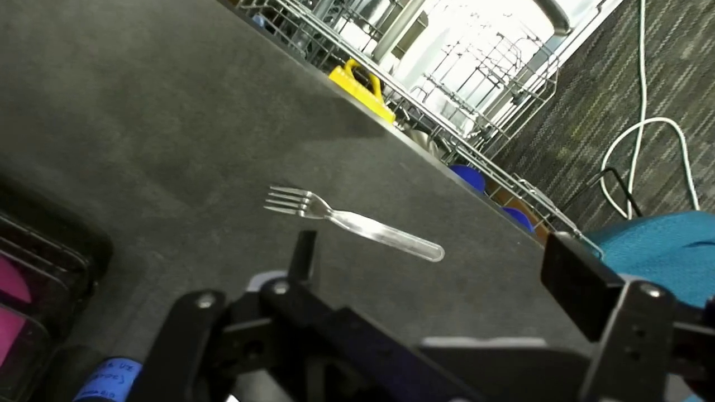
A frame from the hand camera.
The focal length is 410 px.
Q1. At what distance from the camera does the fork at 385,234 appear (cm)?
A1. 36.3

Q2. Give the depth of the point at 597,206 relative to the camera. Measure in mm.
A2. 1243

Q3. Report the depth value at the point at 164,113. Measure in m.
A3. 0.327

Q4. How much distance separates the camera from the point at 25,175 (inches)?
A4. 13.7

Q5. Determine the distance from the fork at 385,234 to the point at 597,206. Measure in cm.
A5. 112.5

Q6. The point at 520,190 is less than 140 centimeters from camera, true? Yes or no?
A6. yes

